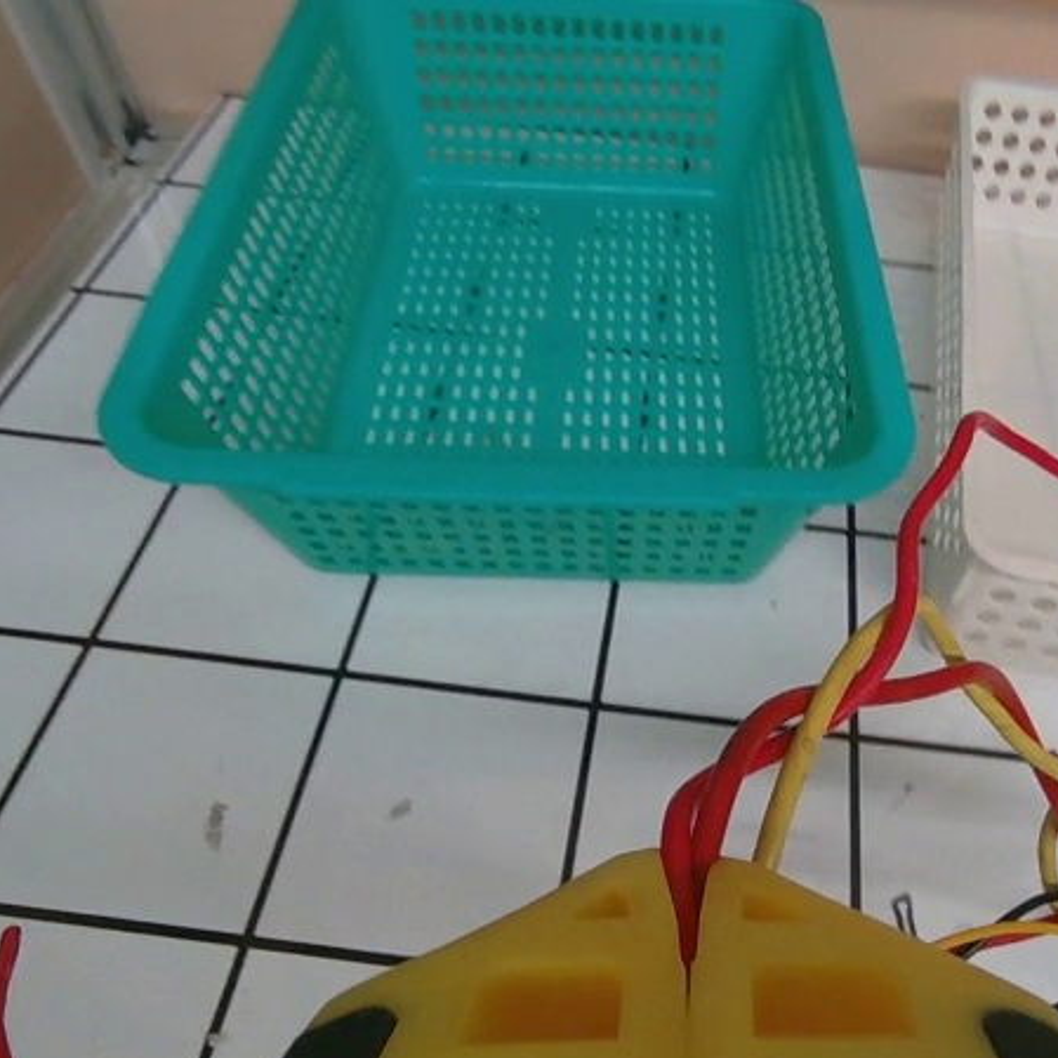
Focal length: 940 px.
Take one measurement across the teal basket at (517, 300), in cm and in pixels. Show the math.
True span ≈ 26.1 cm
Edge pixels: (156, 289), (882, 289)
Span in the image = 882 - 156 = 726 px
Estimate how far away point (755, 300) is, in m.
0.474
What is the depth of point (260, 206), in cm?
38.4
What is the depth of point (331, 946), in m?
0.301
